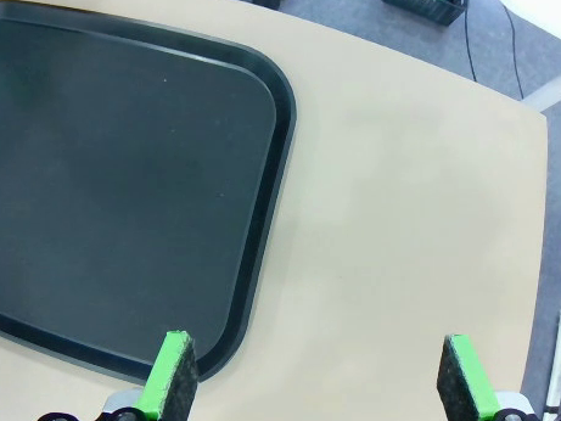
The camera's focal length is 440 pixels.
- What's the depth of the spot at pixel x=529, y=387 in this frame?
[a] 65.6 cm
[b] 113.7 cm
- b
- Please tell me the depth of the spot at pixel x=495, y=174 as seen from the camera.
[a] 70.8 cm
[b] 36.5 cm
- b
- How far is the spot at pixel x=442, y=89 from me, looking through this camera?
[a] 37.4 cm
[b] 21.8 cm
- a
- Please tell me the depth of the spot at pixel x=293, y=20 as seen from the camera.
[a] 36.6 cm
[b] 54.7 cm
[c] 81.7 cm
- a
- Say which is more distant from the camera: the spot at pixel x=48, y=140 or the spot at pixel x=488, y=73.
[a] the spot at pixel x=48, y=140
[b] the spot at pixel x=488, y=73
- b
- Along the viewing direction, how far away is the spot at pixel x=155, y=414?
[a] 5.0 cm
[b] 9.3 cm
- b
